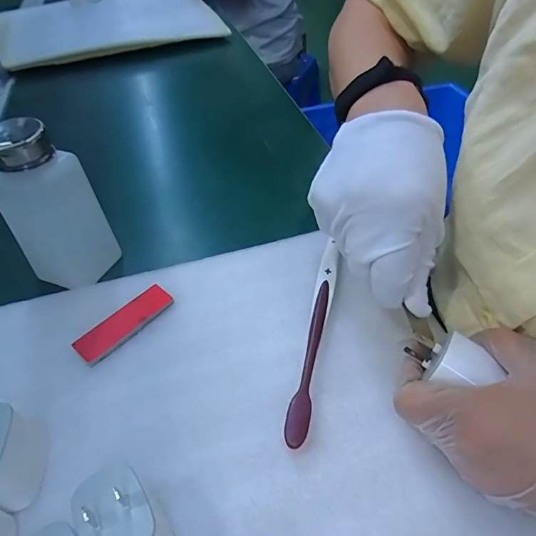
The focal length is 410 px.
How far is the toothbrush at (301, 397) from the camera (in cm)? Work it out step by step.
Opposite edges: (333, 241), (292, 449)
Physical size across the line of sight ≈ 15.0 cm
Size in the image = √((333 - 292)² + (449 - 241)²) = 212 px
Depth = focal length · physical size / size in the image = 410 · 15.0 / 212 = 29.0 cm
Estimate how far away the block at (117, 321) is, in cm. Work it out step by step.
Opposite edges: (80, 356), (168, 292)
Physical size across the line of sight ≈ 8.0 cm
Size in the image = √((168 - 80)² + (356 - 292)²) = 109 px
Depth = focal length · physical size / size in the image = 410 · 8.0 / 109 = 30.1 cm
